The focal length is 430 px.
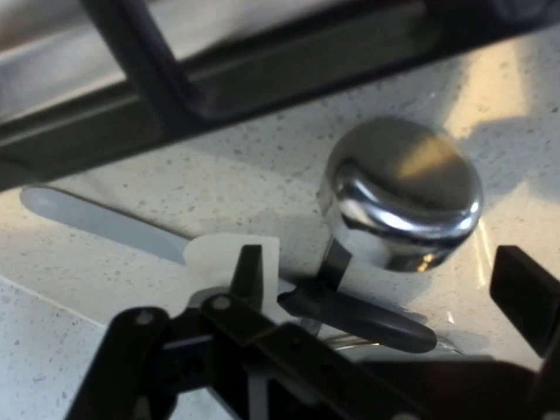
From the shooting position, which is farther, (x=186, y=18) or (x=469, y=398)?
(x=186, y=18)

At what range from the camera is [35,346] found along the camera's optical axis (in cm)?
27.4

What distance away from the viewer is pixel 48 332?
0.28 meters

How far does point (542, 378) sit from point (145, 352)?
3.13 inches

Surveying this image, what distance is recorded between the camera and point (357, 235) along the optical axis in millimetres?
161

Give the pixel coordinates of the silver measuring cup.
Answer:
(402,192)

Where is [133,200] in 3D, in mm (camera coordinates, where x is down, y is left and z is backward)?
(-5, 69, -205)

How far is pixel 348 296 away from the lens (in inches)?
11.51

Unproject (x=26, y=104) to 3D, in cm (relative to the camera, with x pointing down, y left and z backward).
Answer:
(-3.6, 8.6, -14.8)

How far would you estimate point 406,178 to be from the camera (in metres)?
0.15

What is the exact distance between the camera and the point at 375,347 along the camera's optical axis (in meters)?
0.35

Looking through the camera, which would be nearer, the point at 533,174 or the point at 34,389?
the point at 533,174

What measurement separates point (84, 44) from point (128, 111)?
0.146 ft

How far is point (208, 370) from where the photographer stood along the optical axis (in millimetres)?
116

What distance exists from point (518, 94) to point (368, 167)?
2.46 inches

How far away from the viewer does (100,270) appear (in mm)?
259

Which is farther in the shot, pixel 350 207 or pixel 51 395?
pixel 51 395

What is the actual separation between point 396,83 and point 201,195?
101 millimetres
